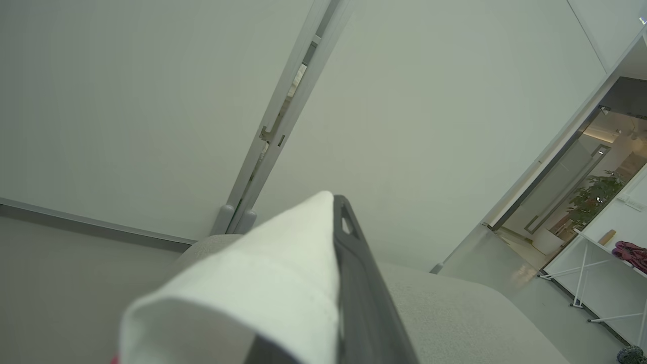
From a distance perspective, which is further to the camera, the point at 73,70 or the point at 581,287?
the point at 581,287

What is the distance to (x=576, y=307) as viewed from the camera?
106.58 inches

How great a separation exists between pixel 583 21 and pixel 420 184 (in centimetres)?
73.7

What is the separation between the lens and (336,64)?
2.098 feet

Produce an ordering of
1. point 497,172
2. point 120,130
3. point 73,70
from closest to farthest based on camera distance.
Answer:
point 73,70 → point 120,130 → point 497,172

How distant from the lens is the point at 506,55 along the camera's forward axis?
0.74 metres

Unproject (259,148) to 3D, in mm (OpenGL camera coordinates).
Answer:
(-181, 90, -706)

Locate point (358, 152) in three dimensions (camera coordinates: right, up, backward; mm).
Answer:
(113, 88, -789)

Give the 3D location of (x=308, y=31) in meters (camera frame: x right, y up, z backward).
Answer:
(-0.035, 0.357, -0.588)

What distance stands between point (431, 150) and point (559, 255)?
356.6 cm

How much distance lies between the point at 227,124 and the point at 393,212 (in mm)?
666

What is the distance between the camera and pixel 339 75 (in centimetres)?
65.5

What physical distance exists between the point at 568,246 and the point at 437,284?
11.673ft

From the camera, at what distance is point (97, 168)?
610mm

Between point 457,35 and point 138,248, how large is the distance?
1.10 meters

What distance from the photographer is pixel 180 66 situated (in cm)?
55.6

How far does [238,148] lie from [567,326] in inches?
128.13

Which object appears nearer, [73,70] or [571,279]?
[73,70]

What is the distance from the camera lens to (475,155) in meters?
0.93

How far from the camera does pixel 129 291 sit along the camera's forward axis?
615mm

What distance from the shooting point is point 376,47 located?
2.102ft

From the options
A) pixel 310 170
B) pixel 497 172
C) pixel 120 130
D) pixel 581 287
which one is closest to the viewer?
pixel 120 130

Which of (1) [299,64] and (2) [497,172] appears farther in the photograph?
(2) [497,172]
